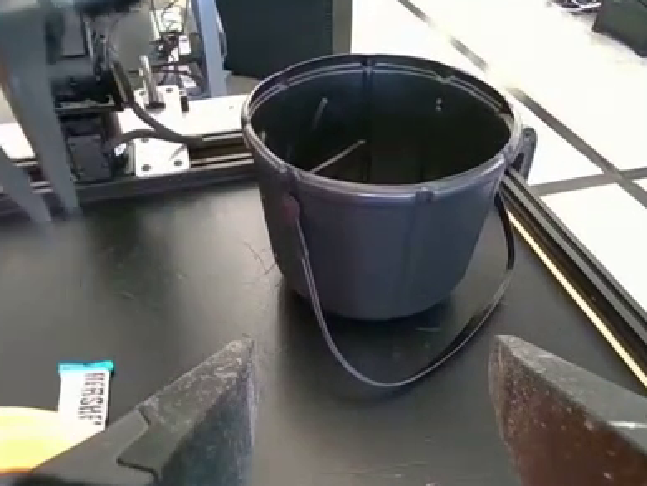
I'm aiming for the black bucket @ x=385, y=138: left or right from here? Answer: right
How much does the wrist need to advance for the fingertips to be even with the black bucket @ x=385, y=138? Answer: approximately 13.5 inches
